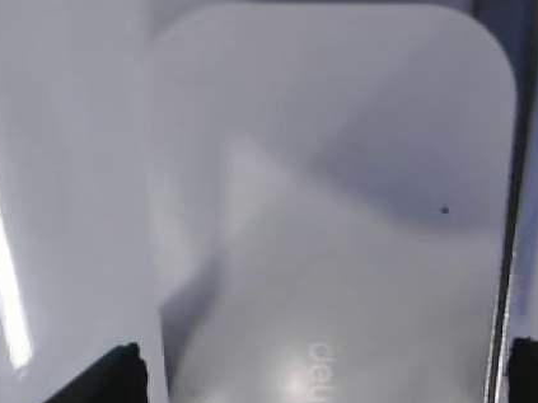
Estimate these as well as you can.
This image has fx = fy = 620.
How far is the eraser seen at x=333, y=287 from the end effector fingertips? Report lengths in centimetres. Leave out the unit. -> 2
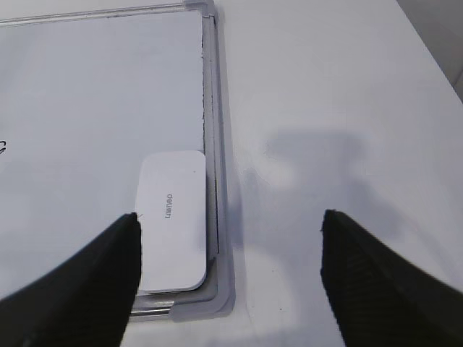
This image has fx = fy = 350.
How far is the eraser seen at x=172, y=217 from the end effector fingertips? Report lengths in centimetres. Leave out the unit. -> 18
